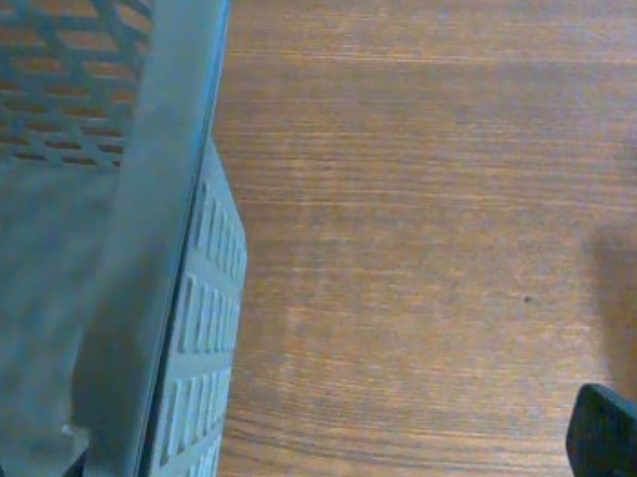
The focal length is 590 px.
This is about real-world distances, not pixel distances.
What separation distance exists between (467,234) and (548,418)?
12.1cm

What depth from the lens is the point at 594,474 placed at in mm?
92

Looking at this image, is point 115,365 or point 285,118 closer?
point 115,365

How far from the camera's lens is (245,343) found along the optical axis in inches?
15.41

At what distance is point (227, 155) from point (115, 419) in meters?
0.325

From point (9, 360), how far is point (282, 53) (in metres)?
0.288

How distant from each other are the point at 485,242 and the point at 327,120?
0.137 m

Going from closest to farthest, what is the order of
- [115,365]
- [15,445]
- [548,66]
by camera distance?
[115,365] → [15,445] → [548,66]

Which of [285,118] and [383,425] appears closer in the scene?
[383,425]

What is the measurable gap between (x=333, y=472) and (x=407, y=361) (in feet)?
0.270

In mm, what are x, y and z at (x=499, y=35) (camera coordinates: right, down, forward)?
(129, -145, 421)

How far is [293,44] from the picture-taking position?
1.424 ft

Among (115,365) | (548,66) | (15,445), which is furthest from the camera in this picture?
(548,66)

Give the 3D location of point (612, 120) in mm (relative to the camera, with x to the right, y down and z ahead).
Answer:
(196, -79, 402)

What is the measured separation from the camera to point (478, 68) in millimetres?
418

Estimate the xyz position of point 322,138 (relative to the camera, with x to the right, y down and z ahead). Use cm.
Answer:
(0.2, -7.1, 41.7)

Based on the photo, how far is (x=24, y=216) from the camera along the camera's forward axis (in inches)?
15.93

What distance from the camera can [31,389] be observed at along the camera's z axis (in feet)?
1.247

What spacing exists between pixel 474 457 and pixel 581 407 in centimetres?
29.5

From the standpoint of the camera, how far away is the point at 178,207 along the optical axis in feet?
0.385

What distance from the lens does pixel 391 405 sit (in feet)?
1.234

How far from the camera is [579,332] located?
37.6 centimetres
